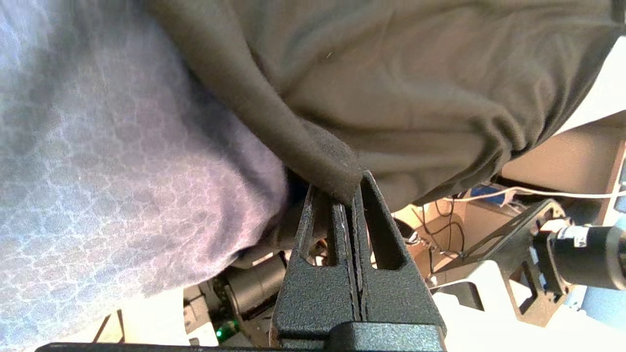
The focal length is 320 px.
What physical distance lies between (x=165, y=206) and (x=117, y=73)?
4.8cm

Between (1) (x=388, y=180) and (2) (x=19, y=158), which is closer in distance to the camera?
(2) (x=19, y=158)

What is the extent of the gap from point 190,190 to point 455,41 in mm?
159

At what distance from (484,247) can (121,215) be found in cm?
42.7

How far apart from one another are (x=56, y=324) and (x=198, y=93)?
9.4 cm

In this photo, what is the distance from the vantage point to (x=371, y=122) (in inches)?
5.76

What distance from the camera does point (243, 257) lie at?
17.1 cm

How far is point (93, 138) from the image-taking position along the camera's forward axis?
0.091m

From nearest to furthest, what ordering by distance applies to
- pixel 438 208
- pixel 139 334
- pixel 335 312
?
1. pixel 335 312
2. pixel 139 334
3. pixel 438 208

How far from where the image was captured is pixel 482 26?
187 mm

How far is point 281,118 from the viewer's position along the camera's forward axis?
9.3 cm

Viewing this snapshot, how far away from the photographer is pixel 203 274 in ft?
0.511

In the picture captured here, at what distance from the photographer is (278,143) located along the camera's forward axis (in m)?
0.096

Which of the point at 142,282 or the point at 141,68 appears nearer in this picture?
the point at 141,68

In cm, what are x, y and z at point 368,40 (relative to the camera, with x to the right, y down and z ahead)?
(2.3, -5.7, 13.0)

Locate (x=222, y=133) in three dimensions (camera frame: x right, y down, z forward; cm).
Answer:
(-3.2, -1.6, 11.2)

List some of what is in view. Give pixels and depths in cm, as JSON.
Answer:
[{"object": "shirt", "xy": [415, 98], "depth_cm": 15.7}]

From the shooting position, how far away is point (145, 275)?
0.408ft
